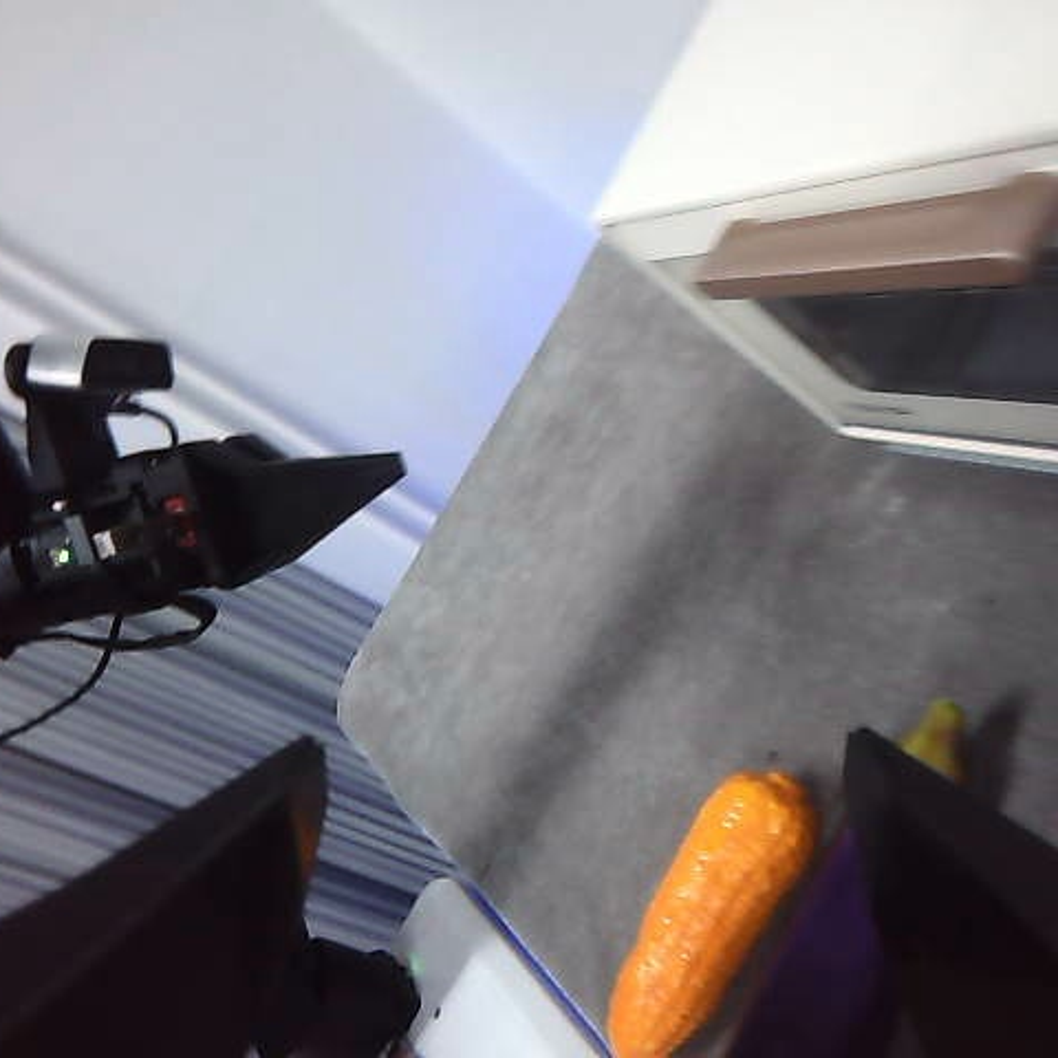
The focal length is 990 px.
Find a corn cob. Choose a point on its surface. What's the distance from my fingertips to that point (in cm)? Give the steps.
Where the fingertips would meet: pixel (591, 764), depth ≈ 12.3 cm
Corn cob: pixel (724, 902), depth ≈ 40.4 cm
Forward = object depth - fingertip depth = 40.4 - 12.3 = 28.1 cm
Right of the fingertips ≈ 5.6 cm
Down from the fingertips ≈ 12.3 cm
Straight-line distance = √(forward² + right² + down²) = √(28.1² + 5.6² + 12.3²) = 31.2 cm
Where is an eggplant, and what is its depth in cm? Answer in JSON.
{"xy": [843, 948], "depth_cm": 34.9}
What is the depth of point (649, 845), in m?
0.50
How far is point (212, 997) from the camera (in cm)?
9.3
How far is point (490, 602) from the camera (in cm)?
74.3
